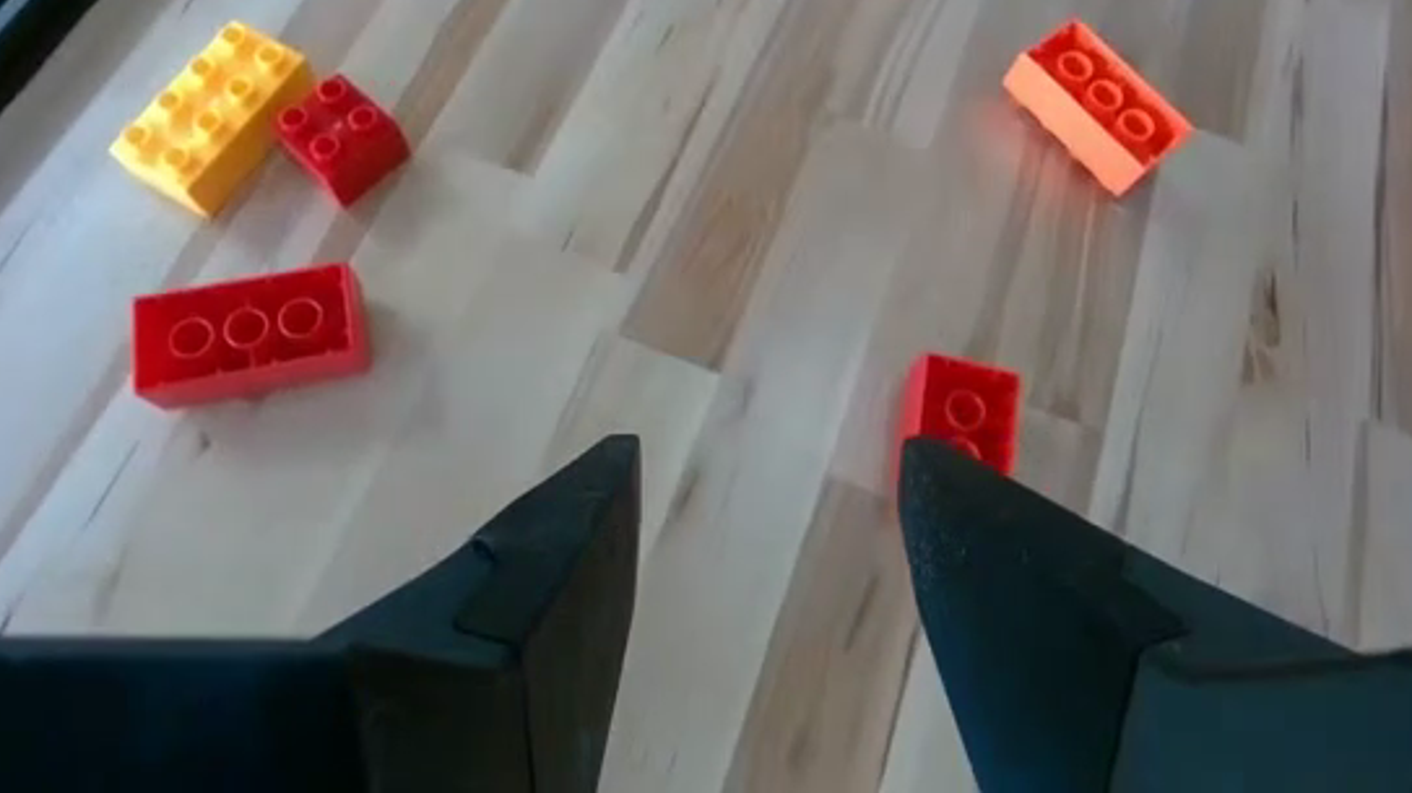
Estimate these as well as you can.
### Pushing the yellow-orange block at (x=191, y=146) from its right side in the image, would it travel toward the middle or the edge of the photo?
the edge

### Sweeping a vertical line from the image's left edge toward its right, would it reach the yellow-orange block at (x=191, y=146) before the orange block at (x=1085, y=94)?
yes

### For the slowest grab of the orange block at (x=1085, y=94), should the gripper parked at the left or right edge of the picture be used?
left

